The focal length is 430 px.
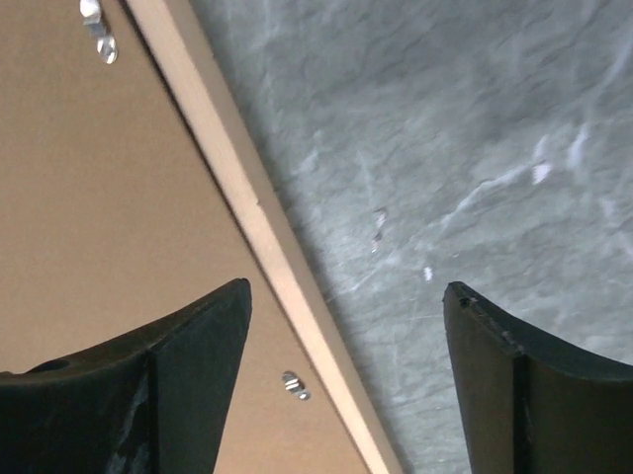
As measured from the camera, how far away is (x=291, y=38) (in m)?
0.18

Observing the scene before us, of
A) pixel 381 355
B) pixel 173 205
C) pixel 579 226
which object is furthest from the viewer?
pixel 381 355

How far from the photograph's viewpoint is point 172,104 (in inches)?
7.76

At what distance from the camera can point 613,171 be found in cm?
17.8

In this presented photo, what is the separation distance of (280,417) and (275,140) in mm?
178

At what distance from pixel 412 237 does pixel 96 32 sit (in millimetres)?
168

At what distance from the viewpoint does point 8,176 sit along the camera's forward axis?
23.6cm

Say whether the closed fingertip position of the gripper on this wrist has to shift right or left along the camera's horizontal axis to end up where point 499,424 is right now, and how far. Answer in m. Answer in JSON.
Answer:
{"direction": "right", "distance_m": 0.028}

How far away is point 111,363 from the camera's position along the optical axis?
0.08 meters

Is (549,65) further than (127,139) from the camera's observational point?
No

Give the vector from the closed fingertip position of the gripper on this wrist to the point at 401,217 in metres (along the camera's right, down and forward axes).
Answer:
(0.031, -0.028, 0.062)

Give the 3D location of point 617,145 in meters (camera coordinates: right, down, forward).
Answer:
(0.132, -0.040, 0.173)

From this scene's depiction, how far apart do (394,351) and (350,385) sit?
0.106ft

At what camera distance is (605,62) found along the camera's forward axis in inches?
6.30

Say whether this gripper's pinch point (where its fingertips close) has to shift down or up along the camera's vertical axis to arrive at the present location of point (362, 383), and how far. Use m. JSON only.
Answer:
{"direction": "down", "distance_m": 0.074}

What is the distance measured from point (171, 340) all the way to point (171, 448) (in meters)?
0.02

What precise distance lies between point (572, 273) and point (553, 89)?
9.3 centimetres

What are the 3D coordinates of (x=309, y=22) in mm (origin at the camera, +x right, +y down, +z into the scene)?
(-3, -90, 179)

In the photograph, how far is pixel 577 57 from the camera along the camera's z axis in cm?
16.2

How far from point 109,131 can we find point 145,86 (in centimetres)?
3.2

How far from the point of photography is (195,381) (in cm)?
10.5

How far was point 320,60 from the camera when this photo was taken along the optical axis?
0.609 ft

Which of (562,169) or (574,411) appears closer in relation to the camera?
(574,411)

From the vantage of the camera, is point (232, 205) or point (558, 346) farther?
point (232, 205)

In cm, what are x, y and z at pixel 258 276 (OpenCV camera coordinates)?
(-3.0, 2.1, 23.2)

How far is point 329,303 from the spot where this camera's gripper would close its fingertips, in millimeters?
98

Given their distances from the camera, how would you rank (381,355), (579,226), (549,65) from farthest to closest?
(381,355)
(579,226)
(549,65)
